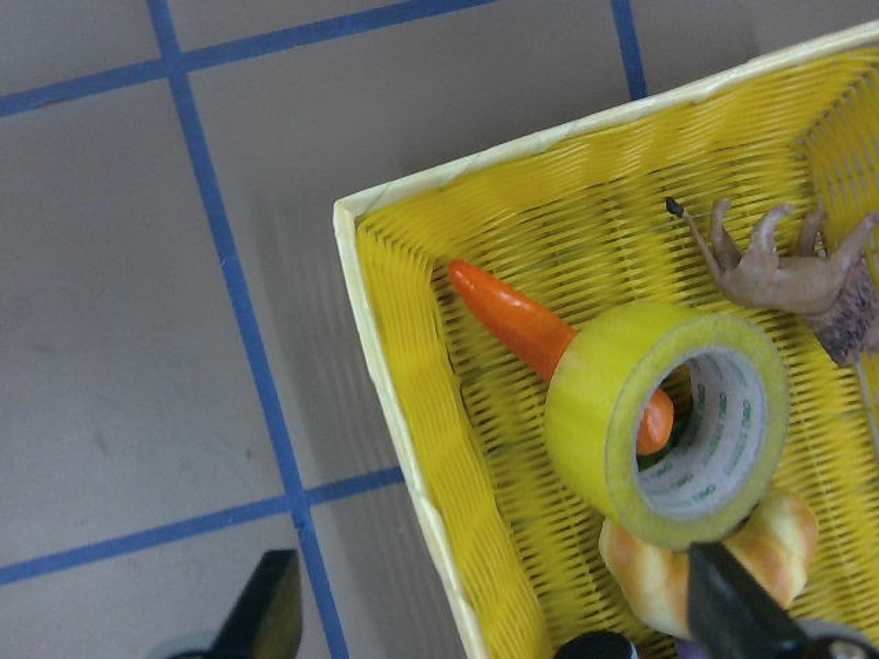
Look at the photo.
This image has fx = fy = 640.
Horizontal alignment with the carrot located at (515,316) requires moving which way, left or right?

Right.

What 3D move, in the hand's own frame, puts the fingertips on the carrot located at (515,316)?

Right 2.4cm, then up 4.6cm, then forward 16.7cm.

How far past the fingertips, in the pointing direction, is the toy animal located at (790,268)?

Roughly 17.4cm.

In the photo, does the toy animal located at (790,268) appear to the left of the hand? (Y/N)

N.

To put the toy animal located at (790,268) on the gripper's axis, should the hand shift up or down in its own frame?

Up.

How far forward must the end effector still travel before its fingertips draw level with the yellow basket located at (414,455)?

Roughly 12.9cm.

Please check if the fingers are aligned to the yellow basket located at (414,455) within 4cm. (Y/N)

Y.

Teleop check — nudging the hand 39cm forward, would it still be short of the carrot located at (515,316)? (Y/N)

N.

